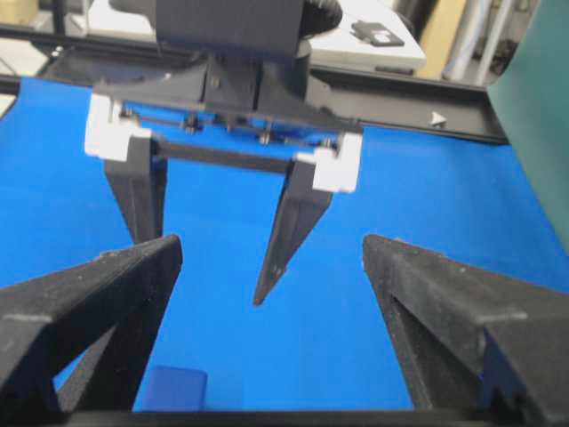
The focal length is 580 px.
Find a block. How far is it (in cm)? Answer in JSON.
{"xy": [174, 388], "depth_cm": 37.0}
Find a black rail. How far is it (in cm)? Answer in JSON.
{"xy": [419, 112], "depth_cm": 87.1}
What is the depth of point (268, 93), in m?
0.272
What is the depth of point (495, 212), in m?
0.700
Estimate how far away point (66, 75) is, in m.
0.794
